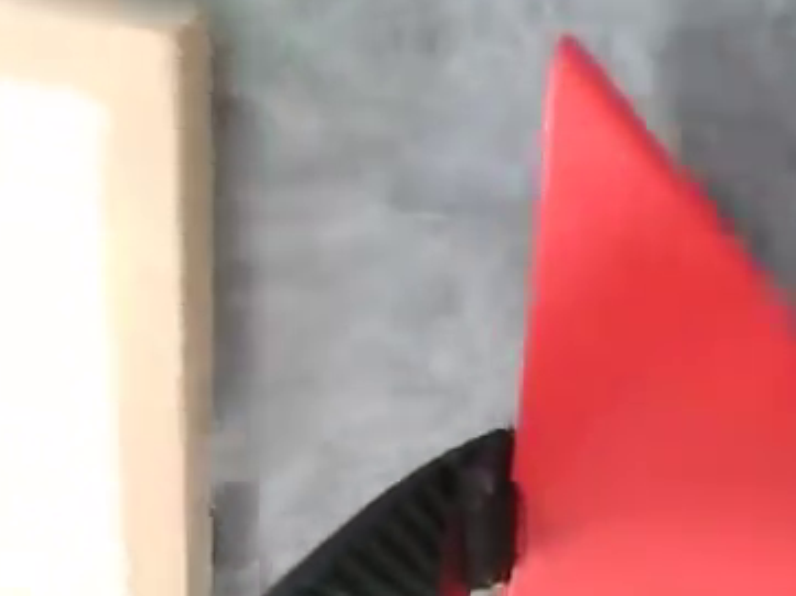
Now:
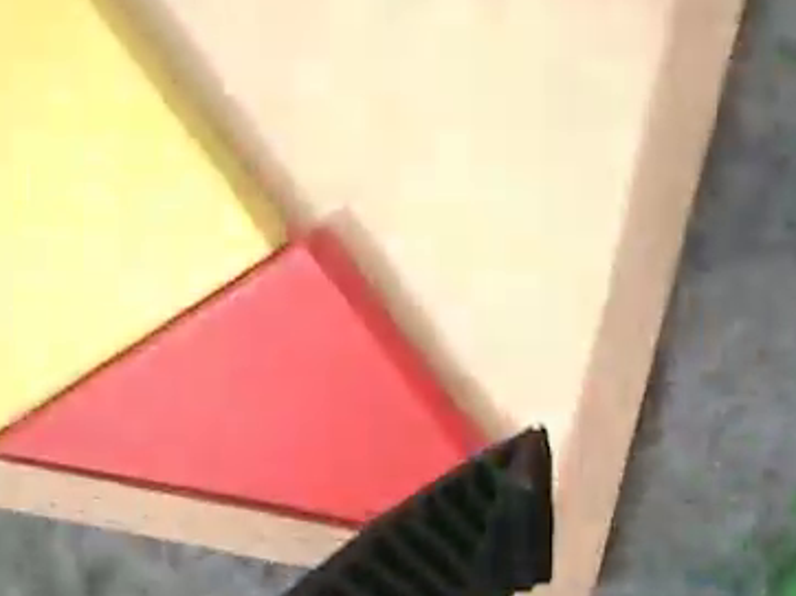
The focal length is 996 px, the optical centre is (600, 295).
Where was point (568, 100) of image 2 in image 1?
[33, 217]
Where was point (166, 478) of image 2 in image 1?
out of view
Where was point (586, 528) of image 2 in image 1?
out of view
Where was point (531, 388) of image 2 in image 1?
[81, 508]
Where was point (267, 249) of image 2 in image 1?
out of view
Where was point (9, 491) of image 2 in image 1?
out of view
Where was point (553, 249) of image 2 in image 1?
[63, 374]
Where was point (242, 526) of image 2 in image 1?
out of view
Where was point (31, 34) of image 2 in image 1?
out of view
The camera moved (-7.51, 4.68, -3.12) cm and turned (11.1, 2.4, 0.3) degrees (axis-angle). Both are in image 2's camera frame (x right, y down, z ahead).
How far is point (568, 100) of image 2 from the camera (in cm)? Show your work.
Same point in image 1: (33, 217)
Lens distortion: small
With the camera's turn undone = (33, 217) rotated by (-11.1, -2.4, -0.3) degrees = (-26, 414)
Shift in x = -26 - 568 = -594 px
Pixels from centre = -26 - 600 = -626 px
Depth = (focal length * move right - pixels from centre * move ahead) / shift = (996 * (-7.51) - (-626) * (-3.12)) / (-594) = (-7479.96 - 1953.12) / (-594) = -9433.08 / (-594) = 15.9 cm
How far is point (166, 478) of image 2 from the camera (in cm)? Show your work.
Same point in image 1: out of view, so can't triangulate
Depth: about 17.4 cm
